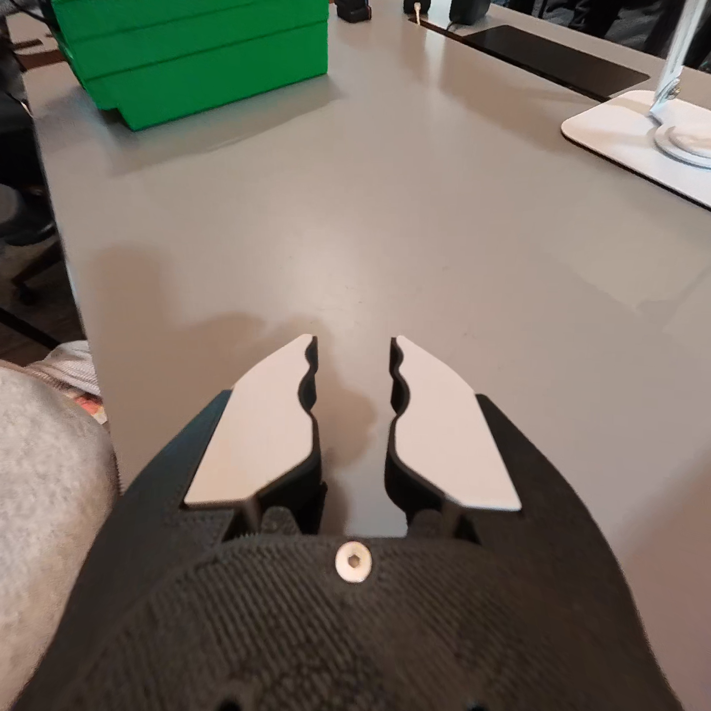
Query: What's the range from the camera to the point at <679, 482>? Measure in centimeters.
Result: Approximately 15.5 cm
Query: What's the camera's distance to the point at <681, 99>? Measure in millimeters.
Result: Approximately 356 mm
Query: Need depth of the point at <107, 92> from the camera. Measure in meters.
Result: Approximately 0.304 m
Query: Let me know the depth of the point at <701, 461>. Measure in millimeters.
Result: Approximately 160 mm
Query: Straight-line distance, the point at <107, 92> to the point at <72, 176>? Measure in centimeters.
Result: Approximately 9.4 cm
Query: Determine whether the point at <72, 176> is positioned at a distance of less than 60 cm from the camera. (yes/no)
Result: Yes
